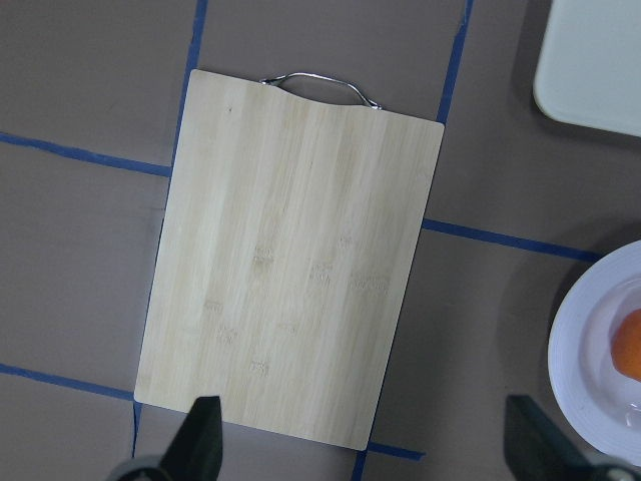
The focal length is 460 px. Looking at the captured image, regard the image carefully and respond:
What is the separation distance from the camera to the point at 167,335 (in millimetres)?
461

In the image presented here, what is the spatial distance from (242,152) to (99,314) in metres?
0.221

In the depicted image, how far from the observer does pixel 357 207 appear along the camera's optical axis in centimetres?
44.3

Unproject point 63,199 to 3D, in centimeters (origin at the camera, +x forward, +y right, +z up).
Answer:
(46.0, -25.7, 4.2)

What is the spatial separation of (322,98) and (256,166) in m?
0.089

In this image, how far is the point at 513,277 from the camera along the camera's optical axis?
0.457 meters

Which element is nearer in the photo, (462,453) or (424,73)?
(424,73)

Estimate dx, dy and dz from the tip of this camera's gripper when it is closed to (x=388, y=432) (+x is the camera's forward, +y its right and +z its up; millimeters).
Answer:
(318, 54, -138)

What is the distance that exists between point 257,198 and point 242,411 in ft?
0.700

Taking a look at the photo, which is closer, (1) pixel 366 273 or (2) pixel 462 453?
(1) pixel 366 273

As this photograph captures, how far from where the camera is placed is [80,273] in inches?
18.44

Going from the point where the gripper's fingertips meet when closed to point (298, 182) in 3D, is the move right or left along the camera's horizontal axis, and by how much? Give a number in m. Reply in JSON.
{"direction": "left", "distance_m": 0.035}

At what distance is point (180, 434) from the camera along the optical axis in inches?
4.82

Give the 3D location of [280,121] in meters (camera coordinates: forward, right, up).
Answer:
(0.436, -0.040, 0.113)

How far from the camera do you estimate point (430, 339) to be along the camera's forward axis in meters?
0.466

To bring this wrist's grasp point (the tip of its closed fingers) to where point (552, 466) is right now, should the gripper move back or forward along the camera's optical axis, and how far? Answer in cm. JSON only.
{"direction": "back", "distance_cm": 4.5}

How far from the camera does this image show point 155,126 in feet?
1.472

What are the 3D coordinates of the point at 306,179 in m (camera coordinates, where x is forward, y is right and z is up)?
(0.441, -0.015, 0.059)

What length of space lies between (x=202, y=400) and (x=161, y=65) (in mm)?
387

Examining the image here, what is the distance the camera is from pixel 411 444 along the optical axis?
479mm

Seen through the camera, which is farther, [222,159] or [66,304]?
[66,304]

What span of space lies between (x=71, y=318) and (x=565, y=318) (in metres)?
0.482

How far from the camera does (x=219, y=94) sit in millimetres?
435

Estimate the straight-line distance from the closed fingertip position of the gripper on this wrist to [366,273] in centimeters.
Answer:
29.2

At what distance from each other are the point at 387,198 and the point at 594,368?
260 mm
